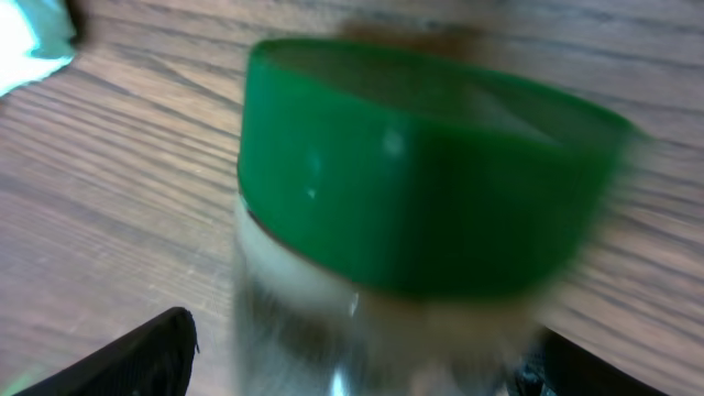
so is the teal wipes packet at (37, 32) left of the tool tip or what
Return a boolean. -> True
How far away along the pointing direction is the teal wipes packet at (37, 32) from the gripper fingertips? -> Looks like 3.6 centimeters.
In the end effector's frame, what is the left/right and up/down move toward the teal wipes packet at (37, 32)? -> Go 8.7 centimeters left and 7.2 centimeters up.
